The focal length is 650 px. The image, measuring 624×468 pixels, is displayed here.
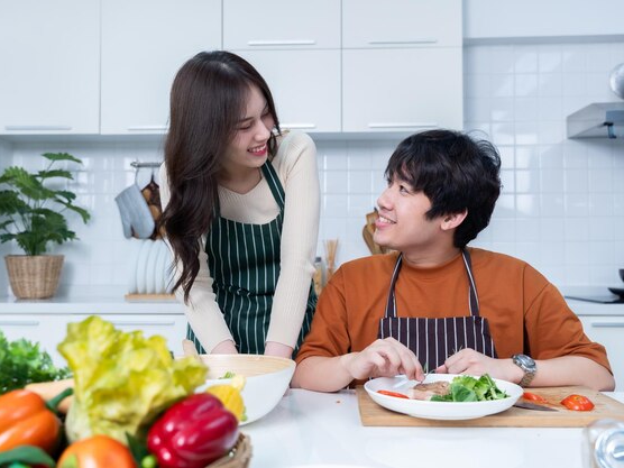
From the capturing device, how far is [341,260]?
3196mm

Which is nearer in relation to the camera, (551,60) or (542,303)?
(542,303)

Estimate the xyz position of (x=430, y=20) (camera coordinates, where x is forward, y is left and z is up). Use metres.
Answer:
(2.86, -0.52, 0.93)

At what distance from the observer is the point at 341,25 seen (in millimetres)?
2875

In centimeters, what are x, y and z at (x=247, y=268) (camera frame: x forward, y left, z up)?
(172, 17, -9)

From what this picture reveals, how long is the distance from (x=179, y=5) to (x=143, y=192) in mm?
883

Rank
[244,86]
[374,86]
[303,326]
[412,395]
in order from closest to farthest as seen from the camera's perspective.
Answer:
[412,395]
[244,86]
[303,326]
[374,86]

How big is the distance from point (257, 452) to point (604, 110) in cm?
237

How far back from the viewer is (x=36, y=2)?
2.95 meters

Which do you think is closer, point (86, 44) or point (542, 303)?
point (542, 303)

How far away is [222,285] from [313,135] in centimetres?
142

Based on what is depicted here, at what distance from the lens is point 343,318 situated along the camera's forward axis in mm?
1600

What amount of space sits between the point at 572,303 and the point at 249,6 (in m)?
1.86

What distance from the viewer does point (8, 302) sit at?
2.76 metres

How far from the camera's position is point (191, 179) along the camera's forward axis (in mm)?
1475

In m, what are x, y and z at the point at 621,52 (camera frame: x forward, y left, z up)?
(3.15, -1.49, 0.88)

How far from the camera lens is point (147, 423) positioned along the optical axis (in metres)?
0.58

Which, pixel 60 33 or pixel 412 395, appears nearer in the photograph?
pixel 412 395

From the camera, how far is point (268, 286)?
68.1 inches

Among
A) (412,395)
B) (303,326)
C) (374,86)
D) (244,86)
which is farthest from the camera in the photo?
(374,86)

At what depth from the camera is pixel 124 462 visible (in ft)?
1.75

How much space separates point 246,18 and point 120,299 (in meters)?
1.39

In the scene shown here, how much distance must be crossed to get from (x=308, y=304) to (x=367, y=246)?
1435 mm
